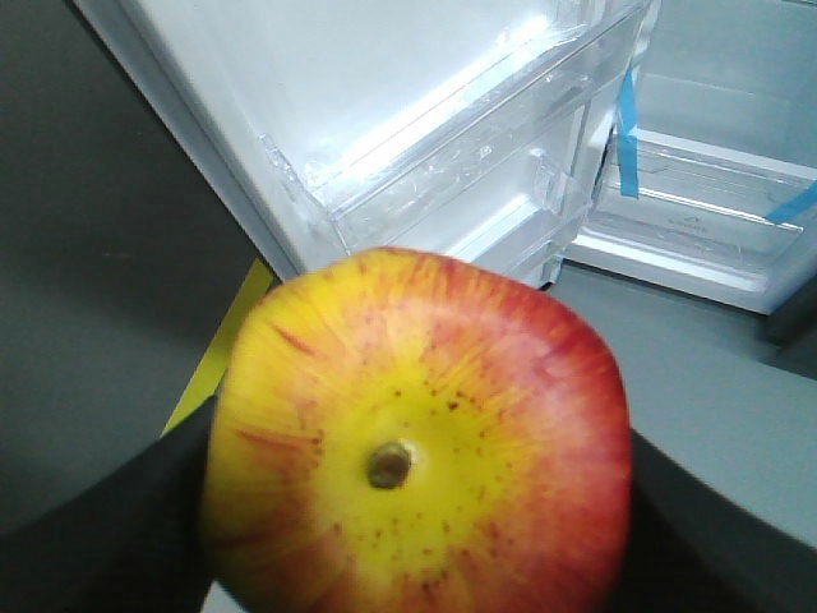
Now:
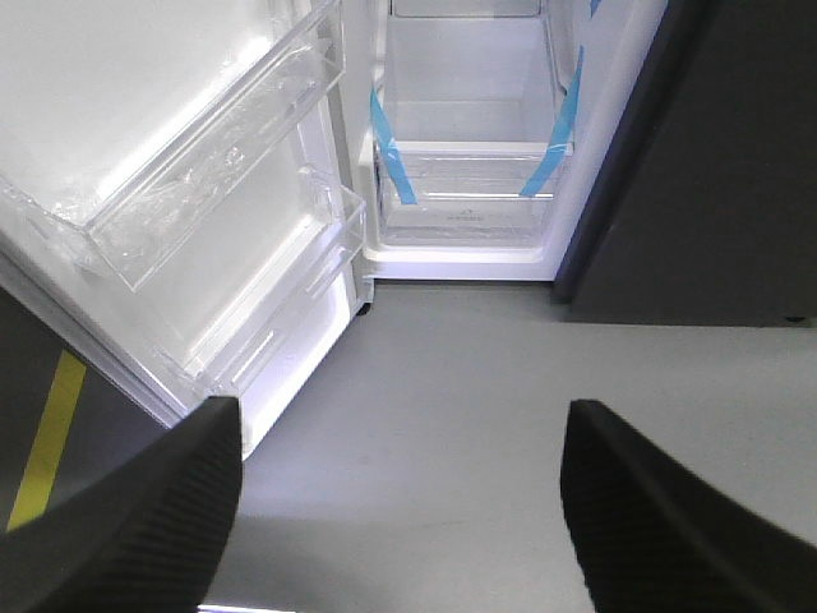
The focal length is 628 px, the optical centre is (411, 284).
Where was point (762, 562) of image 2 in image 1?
on the gripper
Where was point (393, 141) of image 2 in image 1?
[636, 128]
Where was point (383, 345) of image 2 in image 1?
hidden
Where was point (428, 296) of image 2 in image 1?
[616, 292]
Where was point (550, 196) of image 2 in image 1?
[800, 228]
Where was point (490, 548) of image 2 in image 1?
hidden
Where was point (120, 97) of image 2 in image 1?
[390, 69]
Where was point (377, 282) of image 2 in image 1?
[564, 263]
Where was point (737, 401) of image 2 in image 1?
out of view
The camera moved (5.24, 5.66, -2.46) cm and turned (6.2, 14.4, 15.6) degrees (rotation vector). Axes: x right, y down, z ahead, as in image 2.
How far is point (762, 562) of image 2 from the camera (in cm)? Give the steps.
In image 1: it moves with the camera, so can't triangulate
Depth by eye ≈ 6.8 cm
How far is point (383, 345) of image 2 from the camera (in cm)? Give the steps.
In image 1: hidden, so can't triangulate
Depth by eye ≈ 118.7 cm
